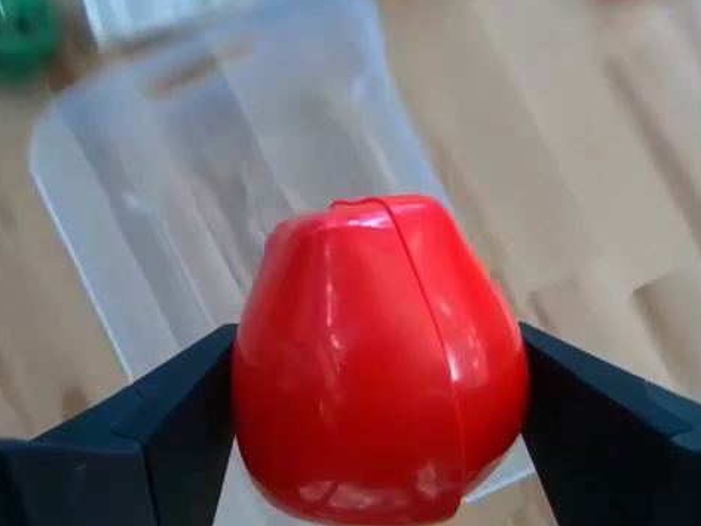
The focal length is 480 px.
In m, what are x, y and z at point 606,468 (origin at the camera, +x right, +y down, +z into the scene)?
(0.037, 0.030, 0.071)

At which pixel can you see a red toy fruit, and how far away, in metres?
(376, 358), 0.075 metres

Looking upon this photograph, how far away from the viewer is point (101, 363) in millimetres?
248

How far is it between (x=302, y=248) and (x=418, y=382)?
29 mm

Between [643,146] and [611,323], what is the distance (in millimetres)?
93

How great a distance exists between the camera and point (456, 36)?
10.05 inches

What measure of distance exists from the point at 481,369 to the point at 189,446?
0.156 feet

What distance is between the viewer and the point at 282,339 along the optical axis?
7.8 cm

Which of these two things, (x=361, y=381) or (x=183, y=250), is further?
(x=183, y=250)

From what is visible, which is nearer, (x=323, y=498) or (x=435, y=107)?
(x=323, y=498)

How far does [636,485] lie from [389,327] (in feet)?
0.13

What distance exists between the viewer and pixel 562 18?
256mm

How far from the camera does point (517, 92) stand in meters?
0.26

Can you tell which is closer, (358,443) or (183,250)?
(358,443)

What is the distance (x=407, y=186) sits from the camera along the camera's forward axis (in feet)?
0.83

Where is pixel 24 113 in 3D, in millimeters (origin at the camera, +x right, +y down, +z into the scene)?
(-176, -80, 250)

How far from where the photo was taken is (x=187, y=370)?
0.08 meters

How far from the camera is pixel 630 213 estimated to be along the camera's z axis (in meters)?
0.26
